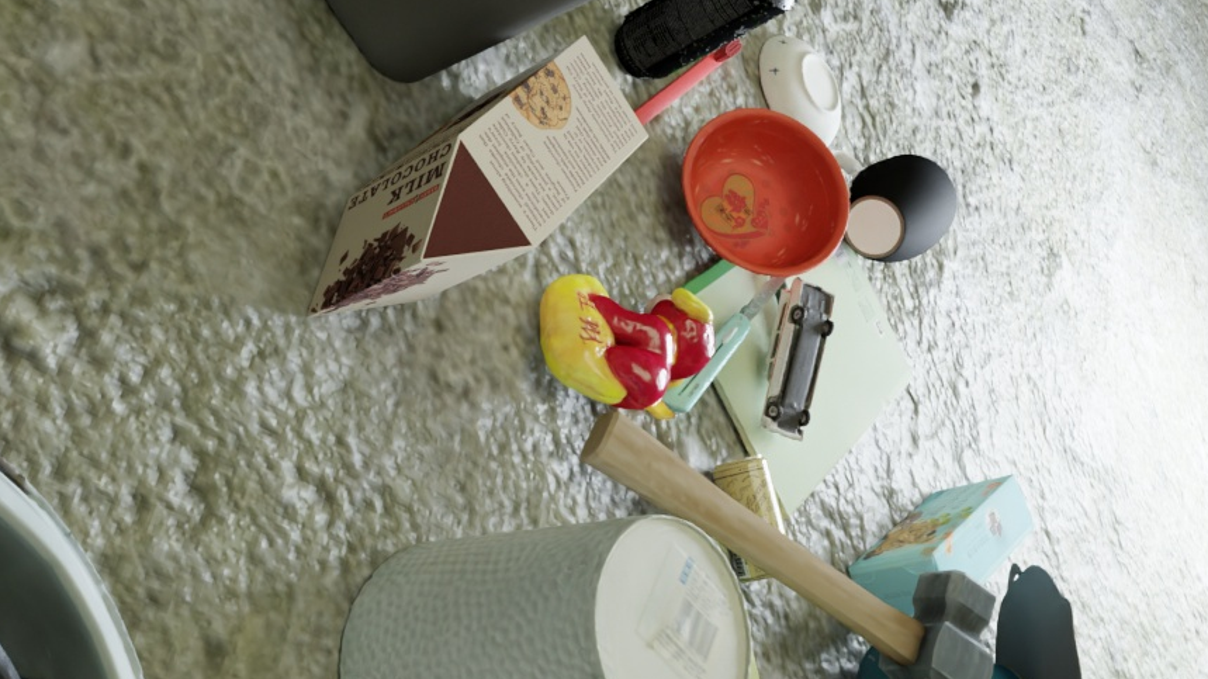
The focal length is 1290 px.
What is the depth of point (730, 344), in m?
0.891
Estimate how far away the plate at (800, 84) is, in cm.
108.5
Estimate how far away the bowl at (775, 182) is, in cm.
93.6
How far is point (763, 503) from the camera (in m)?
0.843
